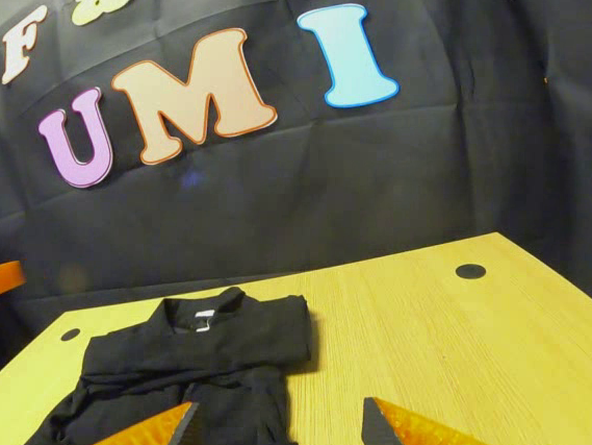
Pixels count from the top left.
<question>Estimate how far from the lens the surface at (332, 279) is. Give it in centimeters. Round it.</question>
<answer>61 cm.</answer>
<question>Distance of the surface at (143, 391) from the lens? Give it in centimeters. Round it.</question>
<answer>34 cm.</answer>
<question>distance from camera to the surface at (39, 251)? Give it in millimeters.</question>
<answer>891 mm.</answer>
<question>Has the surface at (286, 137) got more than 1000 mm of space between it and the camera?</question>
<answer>No.</answer>
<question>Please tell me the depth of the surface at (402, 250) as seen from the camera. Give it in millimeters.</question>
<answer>762 mm.</answer>
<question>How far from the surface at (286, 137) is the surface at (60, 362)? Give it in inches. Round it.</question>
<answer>27 in.</answer>
